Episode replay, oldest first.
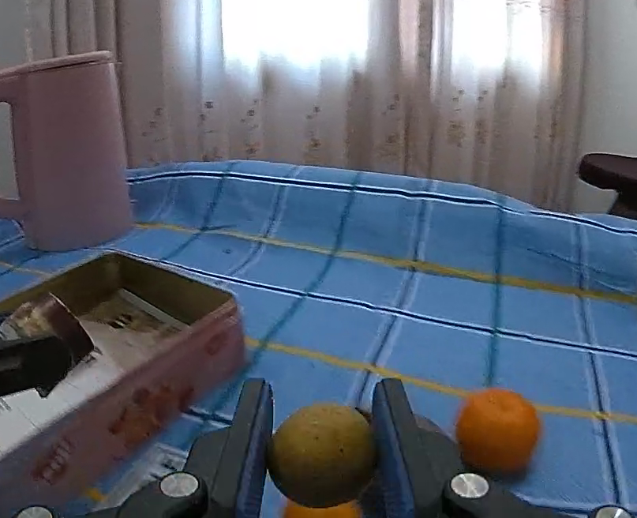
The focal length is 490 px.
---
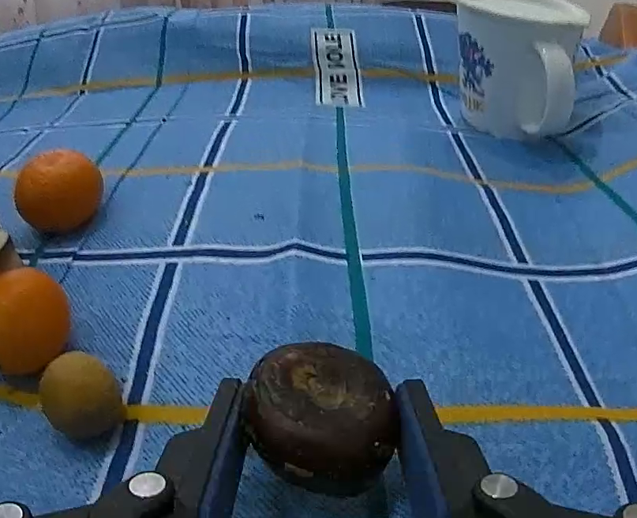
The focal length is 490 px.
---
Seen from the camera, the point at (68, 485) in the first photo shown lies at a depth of 0.199 m.
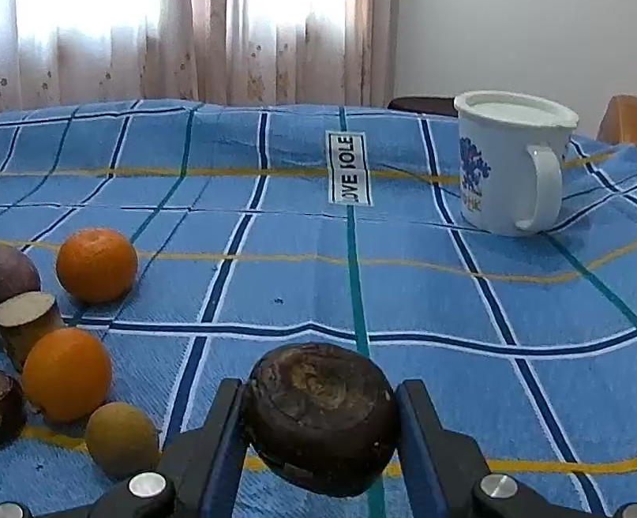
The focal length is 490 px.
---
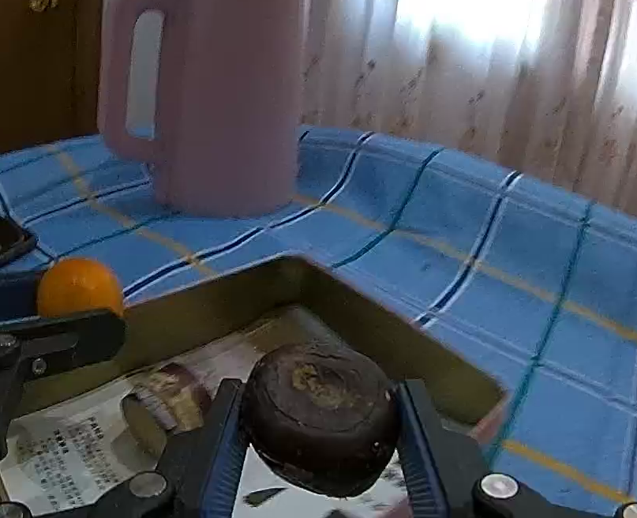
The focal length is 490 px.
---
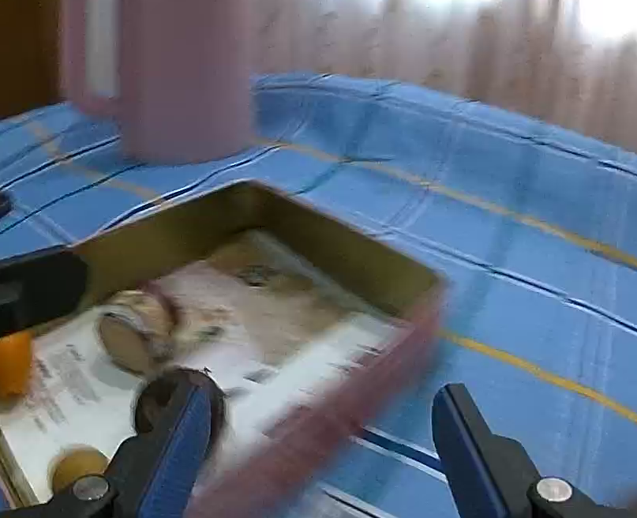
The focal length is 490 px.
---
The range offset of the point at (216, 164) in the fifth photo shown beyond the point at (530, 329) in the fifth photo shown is 0.167 m.
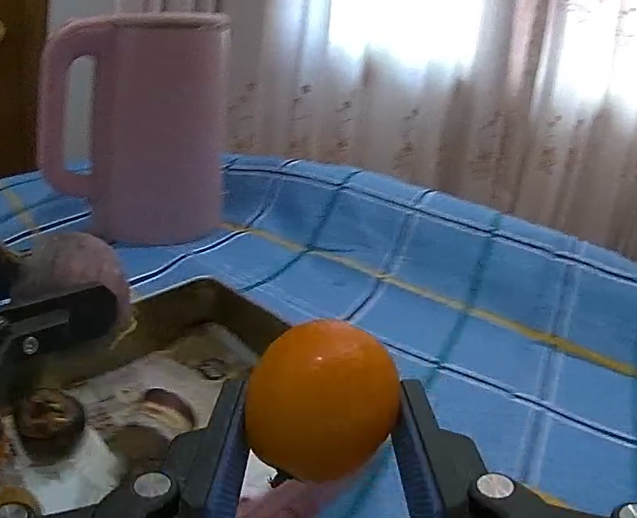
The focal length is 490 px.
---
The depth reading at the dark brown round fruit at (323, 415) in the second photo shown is 0.103 m.
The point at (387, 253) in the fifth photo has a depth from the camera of 0.238 m.
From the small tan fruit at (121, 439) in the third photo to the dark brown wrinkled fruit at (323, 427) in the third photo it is 0.084 m.
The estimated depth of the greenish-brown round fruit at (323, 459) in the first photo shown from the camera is 0.099 m.
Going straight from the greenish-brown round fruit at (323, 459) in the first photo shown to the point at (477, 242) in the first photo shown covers 0.370 m.
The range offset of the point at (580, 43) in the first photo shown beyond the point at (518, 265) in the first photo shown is 1.566 m.
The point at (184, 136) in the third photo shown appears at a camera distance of 0.460 m.
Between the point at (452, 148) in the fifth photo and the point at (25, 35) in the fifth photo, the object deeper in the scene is the point at (25, 35) in the fifth photo.
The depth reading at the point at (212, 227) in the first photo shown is 0.525 m.
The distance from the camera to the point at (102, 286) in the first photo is 0.374 m.
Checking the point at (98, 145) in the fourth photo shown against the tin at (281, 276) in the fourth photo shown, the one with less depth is the tin at (281, 276) in the fourth photo shown.
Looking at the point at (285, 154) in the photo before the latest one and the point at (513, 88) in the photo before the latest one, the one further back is the point at (513, 88) in the photo before the latest one.
